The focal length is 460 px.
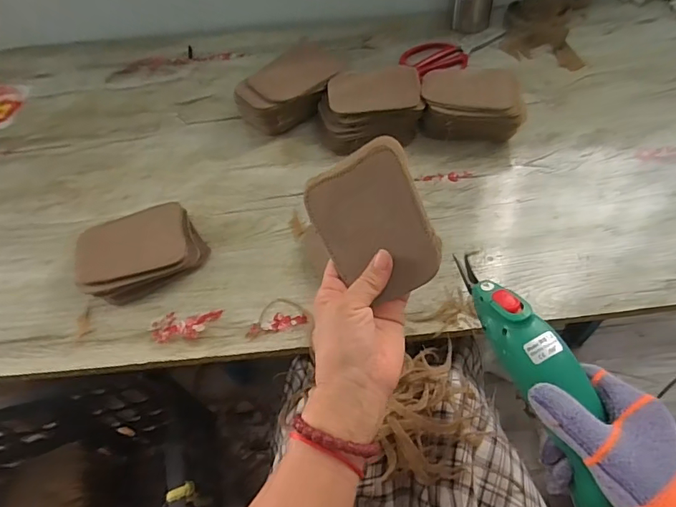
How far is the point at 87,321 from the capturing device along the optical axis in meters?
0.52

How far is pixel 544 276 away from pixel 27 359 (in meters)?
0.55

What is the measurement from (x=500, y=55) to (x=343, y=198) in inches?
20.65

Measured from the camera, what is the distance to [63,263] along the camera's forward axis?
573 millimetres

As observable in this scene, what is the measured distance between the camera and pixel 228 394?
0.94 metres

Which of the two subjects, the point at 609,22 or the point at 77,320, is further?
the point at 609,22

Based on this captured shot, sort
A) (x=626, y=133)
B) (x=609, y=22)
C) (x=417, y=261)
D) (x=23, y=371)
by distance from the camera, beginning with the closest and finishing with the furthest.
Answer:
1. (x=417, y=261)
2. (x=23, y=371)
3. (x=626, y=133)
4. (x=609, y=22)

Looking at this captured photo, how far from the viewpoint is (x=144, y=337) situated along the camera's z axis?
50.3 centimetres

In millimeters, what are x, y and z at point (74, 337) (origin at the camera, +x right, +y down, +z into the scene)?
(-274, 89, 513)

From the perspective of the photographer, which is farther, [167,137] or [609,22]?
[609,22]

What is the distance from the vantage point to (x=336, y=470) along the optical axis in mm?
310

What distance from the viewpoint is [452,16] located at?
2.600 feet

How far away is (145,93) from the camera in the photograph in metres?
0.75

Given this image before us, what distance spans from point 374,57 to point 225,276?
1.481ft

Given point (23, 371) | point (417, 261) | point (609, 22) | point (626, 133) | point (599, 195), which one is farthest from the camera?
point (609, 22)

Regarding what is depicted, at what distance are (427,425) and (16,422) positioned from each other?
537mm

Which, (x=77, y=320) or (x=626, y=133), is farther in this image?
(x=626, y=133)

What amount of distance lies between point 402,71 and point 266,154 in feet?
0.73

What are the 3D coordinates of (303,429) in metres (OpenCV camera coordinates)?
(-0.022, 0.117, 0.311)

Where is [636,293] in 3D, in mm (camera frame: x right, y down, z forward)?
(324, 44, 471)

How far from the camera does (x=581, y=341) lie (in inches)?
37.83

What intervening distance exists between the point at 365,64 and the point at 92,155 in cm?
42.5

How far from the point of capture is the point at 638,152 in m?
0.59
